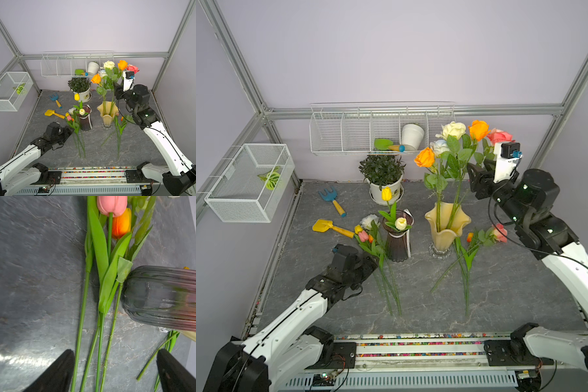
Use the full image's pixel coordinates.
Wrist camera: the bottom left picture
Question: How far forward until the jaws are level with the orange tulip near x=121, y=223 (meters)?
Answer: Approximately 0.112 m

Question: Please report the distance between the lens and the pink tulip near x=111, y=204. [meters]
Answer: Approximately 0.126 m

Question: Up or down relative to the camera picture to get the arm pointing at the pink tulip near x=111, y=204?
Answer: Up

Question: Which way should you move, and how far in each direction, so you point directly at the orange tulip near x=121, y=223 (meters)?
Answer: 0.010 m right; 0.099 m up

